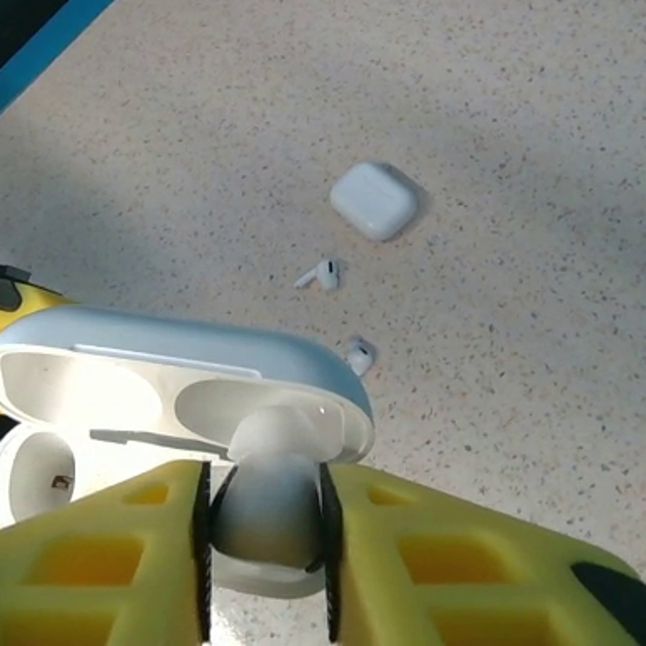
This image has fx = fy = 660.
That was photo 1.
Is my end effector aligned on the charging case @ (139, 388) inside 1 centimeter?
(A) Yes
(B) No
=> (B) No
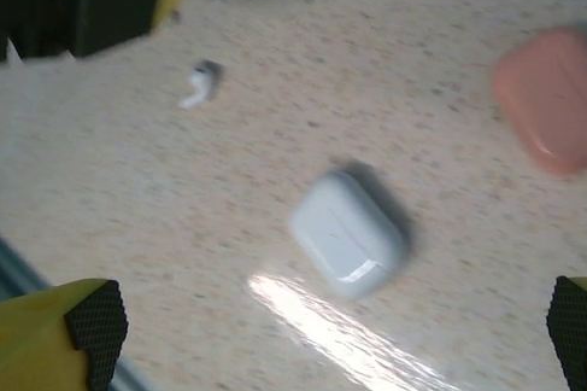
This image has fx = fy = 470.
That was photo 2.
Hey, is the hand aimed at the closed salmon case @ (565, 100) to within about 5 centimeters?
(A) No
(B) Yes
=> (A) No
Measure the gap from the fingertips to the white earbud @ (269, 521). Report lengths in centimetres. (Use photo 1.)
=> 1.1 centimeters
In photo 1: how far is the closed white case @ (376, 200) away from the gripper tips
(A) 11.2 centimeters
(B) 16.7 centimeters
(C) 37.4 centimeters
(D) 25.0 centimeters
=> (C) 37.4 centimeters
